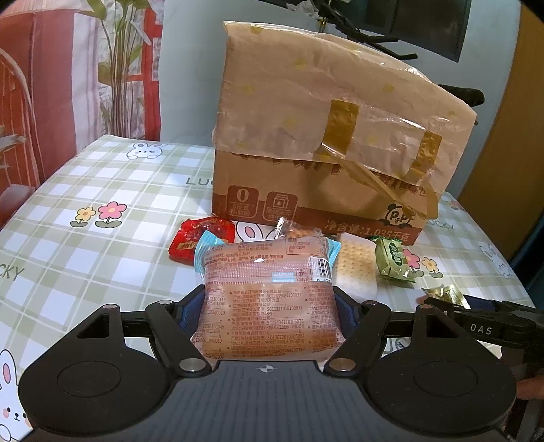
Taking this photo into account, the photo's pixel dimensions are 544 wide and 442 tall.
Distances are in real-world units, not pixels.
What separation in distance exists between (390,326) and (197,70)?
1.225 metres

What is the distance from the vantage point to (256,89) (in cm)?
20.5

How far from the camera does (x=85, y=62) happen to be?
33.1 centimetres

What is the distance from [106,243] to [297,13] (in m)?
1.602

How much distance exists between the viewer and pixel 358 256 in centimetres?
27.0

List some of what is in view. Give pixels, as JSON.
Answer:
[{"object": "clear-wrapped bread packet", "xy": [269, 272]}, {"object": "red-and-white curtain", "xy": [68, 85]}]

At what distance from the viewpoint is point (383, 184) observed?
0.266 metres

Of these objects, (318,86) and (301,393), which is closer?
(301,393)

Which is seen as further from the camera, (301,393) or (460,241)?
(460,241)

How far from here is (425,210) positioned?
28.8 cm

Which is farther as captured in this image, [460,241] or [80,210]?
[460,241]

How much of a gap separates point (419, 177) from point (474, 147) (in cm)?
116.9

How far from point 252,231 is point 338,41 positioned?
0.226 metres

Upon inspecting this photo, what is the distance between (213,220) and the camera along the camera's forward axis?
294 mm

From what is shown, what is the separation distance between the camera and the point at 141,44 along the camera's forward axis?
0.485 metres

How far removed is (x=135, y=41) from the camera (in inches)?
17.90

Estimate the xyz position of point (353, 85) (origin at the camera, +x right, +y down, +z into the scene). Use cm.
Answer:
(7.8, -13.1, 19.6)

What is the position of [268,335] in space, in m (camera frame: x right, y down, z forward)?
(0.000, 0.050, 0.114)
